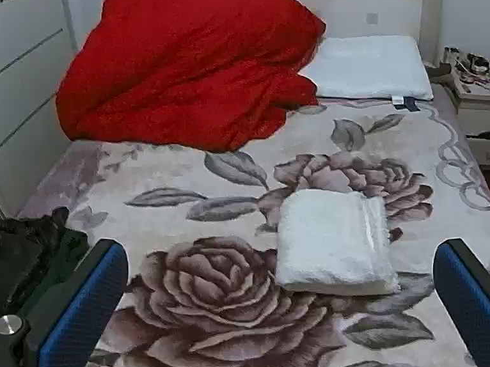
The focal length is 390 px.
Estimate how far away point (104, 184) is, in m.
1.100
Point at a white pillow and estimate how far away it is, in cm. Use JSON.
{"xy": [368, 70], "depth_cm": 159.9}
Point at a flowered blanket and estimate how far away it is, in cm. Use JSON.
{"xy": [210, 309], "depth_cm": 76.4}
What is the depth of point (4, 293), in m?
0.644
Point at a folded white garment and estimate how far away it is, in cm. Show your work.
Location: (335, 241)
Edges: (277, 239), (390, 245)
Size in the image = sqrt((390 - 277)^2 + (245 - 239)^2) = 113 px
Real size ≈ 26.0 cm
Distance from the camera = focal length * real size / size in the image = 390 * 26.0 / 113 = 89.7 cm
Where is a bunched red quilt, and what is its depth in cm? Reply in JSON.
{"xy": [185, 66], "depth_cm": 130.7}
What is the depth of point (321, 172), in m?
1.177
